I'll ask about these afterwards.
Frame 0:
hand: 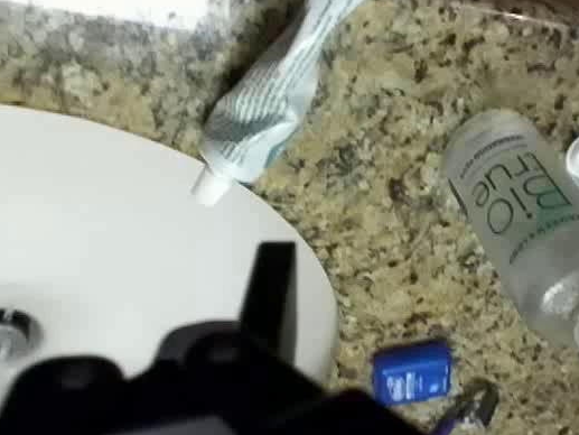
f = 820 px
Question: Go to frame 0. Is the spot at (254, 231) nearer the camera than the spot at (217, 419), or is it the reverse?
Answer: The spot at (217, 419).

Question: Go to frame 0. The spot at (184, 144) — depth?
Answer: About 40.8cm.

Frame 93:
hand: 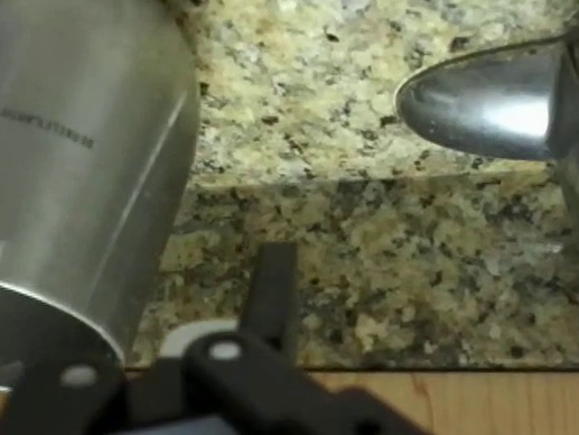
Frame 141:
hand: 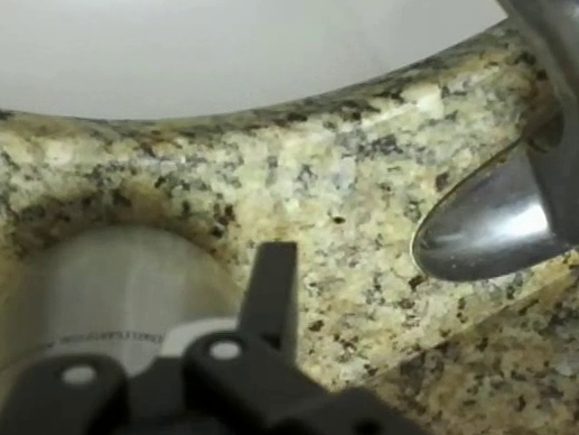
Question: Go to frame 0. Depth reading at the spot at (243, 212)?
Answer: About 43.9cm.

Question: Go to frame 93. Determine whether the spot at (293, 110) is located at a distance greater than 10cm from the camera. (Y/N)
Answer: Y.

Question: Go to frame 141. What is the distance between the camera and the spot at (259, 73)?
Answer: About 27.5cm.

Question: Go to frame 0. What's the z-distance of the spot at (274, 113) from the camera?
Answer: About 36.5cm.

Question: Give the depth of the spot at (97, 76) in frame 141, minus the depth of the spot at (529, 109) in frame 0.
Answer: -14.5cm.

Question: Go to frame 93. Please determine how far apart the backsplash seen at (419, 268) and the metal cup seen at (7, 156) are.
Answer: About 15.1cm.

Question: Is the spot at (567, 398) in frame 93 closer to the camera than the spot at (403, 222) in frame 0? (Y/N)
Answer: Y.

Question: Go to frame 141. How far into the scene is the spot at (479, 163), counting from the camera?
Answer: About 28.3cm.

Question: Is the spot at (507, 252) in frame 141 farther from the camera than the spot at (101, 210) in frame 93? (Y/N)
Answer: Y.

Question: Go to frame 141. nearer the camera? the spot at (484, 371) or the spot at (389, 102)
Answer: The spot at (389, 102).

